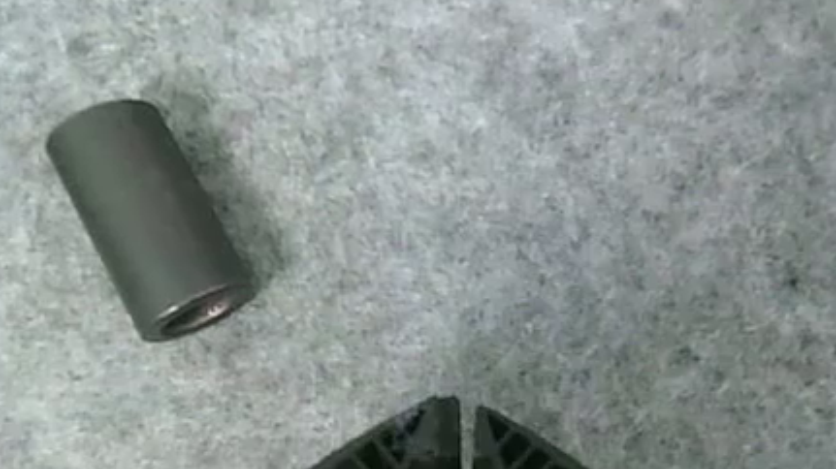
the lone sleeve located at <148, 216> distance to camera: 13.0 centimetres.
